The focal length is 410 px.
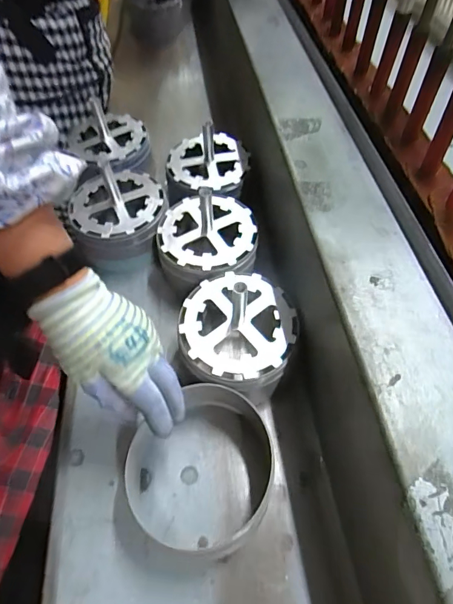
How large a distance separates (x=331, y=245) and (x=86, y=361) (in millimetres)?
231

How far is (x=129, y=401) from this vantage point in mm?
360

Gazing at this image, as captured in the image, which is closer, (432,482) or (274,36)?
(432,482)

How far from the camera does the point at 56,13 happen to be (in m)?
0.575

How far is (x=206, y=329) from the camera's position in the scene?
0.444 metres

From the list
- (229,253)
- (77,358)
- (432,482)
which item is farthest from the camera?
(229,253)

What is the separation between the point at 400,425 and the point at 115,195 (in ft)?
1.430

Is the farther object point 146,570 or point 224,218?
point 224,218

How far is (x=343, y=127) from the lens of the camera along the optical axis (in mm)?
460

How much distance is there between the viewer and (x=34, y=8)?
1.834 ft

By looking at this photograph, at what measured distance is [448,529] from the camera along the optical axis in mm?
255

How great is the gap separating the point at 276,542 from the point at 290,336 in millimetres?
188

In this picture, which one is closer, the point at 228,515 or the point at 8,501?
the point at 228,515

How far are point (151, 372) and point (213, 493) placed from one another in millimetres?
159

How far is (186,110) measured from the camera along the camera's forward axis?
95.3 cm

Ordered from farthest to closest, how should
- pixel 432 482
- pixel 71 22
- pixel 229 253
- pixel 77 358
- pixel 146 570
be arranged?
pixel 71 22 > pixel 229 253 > pixel 146 570 > pixel 77 358 > pixel 432 482

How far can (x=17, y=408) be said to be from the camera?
1.728 ft

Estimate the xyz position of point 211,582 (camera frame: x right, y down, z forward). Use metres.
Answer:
(-0.013, 0.244, 0.402)

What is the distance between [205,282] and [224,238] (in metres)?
0.075

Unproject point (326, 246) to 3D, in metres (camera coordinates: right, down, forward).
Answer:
(0.091, -0.053, 0.366)

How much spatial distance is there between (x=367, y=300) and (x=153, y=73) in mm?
897

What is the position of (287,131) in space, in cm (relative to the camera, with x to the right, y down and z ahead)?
(7.2, -20.4, 46.0)

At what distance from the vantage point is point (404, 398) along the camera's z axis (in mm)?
296
